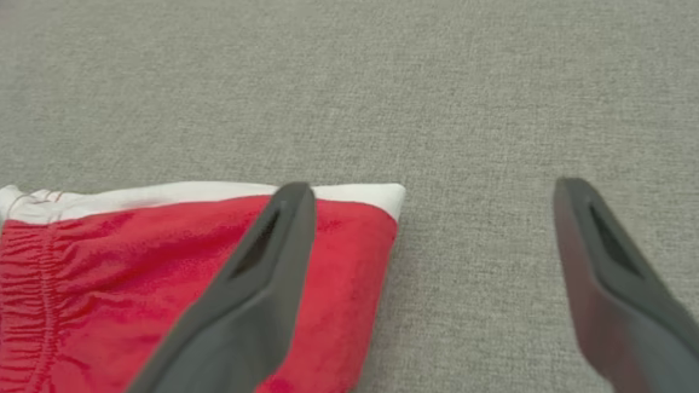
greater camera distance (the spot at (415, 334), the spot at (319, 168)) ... The spot at (319, 168).
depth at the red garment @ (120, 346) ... 0.202 m.
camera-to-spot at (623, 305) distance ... 0.078 m.
